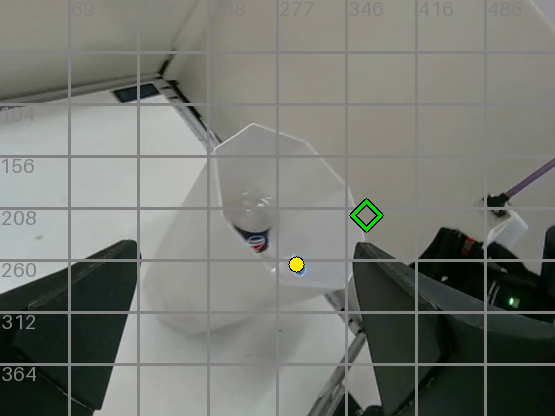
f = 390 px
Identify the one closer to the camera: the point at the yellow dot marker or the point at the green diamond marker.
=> the point at the yellow dot marker
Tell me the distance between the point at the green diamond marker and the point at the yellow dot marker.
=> 336 millimeters
